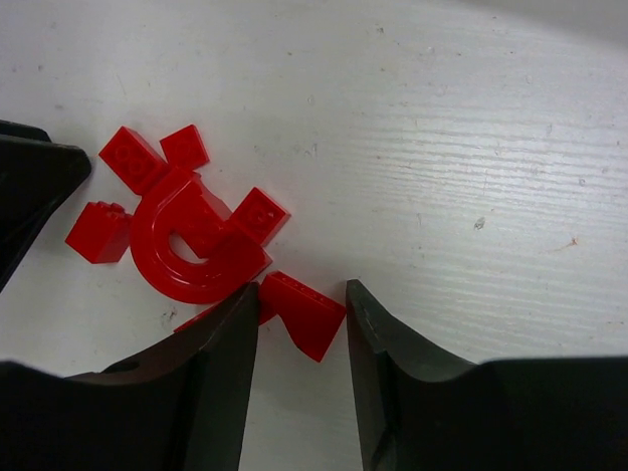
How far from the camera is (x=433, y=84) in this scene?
148mm

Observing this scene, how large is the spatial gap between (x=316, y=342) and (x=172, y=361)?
0.250 feet

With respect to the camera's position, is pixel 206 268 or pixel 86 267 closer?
pixel 206 268

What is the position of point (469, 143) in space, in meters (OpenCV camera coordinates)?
(0.057, -0.034, 0.146)

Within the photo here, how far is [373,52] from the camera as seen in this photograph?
0.151 meters

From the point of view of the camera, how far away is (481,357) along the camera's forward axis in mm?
145

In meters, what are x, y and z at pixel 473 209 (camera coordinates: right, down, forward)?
(0.059, -0.010, 0.145)

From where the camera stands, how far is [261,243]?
0.148m

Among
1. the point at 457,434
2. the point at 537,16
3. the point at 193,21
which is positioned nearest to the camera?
the point at 457,434

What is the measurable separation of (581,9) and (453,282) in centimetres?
10.7

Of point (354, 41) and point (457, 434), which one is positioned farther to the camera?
point (354, 41)

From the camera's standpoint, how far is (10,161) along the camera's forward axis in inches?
5.25

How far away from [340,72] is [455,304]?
9.8 centimetres

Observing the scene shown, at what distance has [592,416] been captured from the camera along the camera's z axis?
0.031 m

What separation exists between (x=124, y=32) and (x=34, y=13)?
45 mm

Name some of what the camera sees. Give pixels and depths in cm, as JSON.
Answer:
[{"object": "red brick", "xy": [306, 316], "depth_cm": 14.6}]

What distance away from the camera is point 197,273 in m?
0.151

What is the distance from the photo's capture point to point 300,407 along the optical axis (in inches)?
6.15
